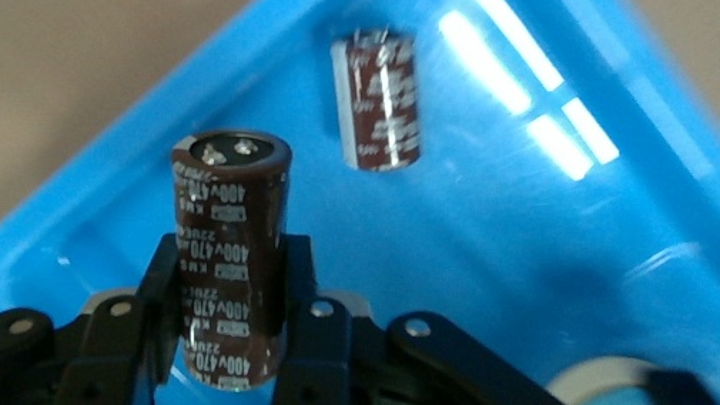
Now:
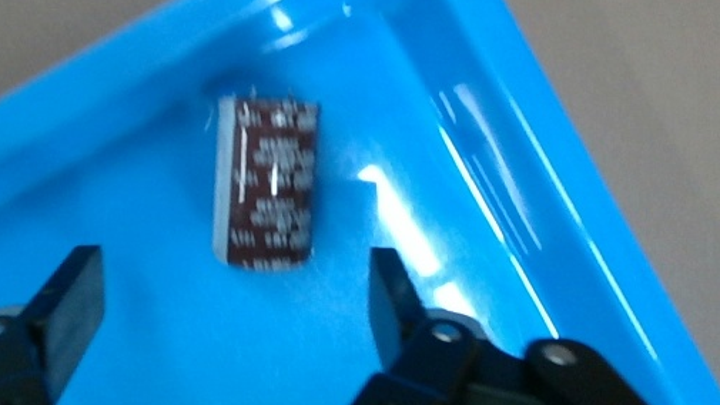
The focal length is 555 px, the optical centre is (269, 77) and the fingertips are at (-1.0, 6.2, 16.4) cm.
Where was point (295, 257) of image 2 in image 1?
[410, 158]
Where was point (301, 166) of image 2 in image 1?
[406, 90]
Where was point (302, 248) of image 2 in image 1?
[414, 149]
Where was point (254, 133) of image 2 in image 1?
[364, 72]
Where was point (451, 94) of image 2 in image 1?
out of view
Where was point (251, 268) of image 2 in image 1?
[377, 170]
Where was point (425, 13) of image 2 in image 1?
out of view
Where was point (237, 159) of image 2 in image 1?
[354, 93]
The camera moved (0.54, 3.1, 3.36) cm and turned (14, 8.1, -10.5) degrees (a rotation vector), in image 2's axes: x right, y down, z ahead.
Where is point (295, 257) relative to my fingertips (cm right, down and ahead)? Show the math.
In image 1: (410, 158)
Lens distortion: small
Without the rotation = (410, 158) rotated by (-14, -8.1, 10.5) degrees = (305, 319)
Parallax in y = 319 - 257 = 62 px
Pixels from centre = 319 - 77 = 242 px
Depth = (focal length * move down - pixels from centre * move ahead) / parallax = (555 * 3.1 - 242 * 3.36) / 62 = (1720.5 - 813.12) / 62 = 907.38 / 62 = 14.6 cm
Right of the camera = (x - centre x) * depth / focal length = (295 - 269) * 14.6 / 555 = 0.7 cm
Down from the camera = (y - centre y) * depth / focal length = (257 - 77) * 14.6 / 555 = 4.7 cm
From the fingertips = (right, down, depth) - fingertips = (0.7, 4.7, 14.6) - (-1.0, 6.2, 16.4) = (1.7, -1.5, -1.8) cm
Between the fingers? maybe
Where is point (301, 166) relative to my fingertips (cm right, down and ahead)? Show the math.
In image 1: (406, 90)
Lens distortion: small
Without the rotation = (406, 90) rotated by (-14, -8.1, 10.5) degrees = (312, 245)
Parallax in y = 245 - 166 = 79 px
Pixels from centre = 245 - 77 = 168 px
Depth = (focal length * move down - pixels from centre * move ahead) / parallax = (555 * 3.1 - 168 * 3.36) / 79 = (1720.5 - 564.48) / 79 = 1156.02 / 79 = 14.6 cm
Right of the camera = (x - centre x) * depth / focal length = (301 - 269) * 14.6 / 555 = 0.8 cm
Down from the camera = (y - centre y) * depth / focal length = (166 - 77) * 14.6 / 555 = 2.3 cm
From the fingertips = (right, down, depth) - fingertips = (0.8, 2.3, 14.6) - (-1.0, 6.2, 16.4) = (1.8, -3.9, -1.8) cm
Between the fingers? no
